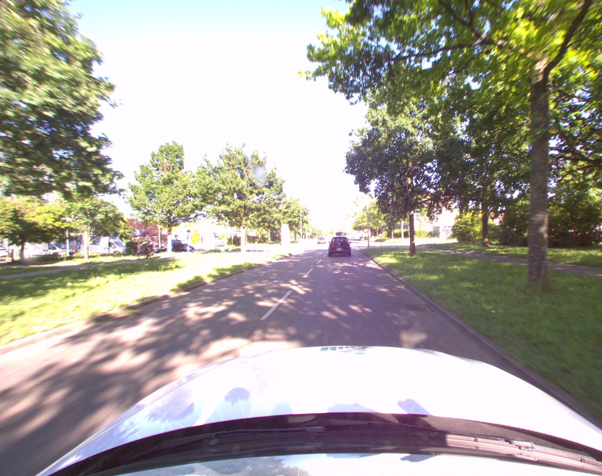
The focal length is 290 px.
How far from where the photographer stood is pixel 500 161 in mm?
11610

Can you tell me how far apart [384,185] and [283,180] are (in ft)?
39.8

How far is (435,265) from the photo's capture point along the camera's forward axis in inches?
488

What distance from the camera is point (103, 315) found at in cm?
682

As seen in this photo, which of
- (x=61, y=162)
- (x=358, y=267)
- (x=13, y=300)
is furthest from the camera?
(x=358, y=267)

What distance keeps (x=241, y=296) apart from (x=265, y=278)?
3.76 meters

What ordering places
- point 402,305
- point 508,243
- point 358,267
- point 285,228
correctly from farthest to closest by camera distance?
point 285,228, point 508,243, point 358,267, point 402,305

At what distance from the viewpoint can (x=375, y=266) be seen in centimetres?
1486

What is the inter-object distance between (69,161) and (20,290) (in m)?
4.22

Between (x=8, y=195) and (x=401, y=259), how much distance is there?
1546cm

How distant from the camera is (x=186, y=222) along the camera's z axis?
35.1m

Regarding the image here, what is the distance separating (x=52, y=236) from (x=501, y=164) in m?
29.4

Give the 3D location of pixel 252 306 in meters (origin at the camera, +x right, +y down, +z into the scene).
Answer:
(-1.07, 1.56, 6.90)

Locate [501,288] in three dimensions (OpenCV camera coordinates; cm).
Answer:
(479, 119, 630)

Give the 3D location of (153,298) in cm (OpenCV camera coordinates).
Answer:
(-394, 162, 854)

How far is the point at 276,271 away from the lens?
14.2 m

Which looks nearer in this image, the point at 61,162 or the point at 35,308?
the point at 35,308

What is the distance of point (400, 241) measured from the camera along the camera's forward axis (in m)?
49.9

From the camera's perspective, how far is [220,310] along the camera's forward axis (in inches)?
267

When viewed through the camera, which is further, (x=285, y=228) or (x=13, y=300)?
(x=285, y=228)

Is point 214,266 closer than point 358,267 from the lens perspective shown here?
No

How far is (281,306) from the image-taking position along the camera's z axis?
684 cm

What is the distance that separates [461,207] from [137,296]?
2497 centimetres
